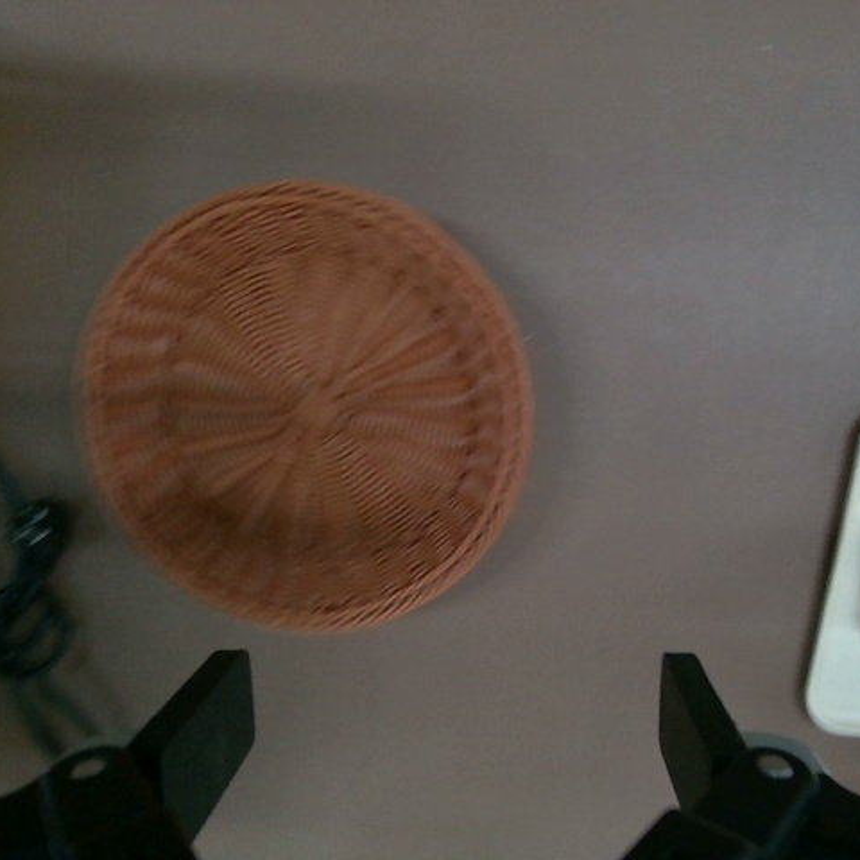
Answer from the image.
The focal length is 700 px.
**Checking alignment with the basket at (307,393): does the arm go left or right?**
Left.

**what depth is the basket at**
48.6 centimetres.

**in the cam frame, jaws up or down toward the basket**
Up.

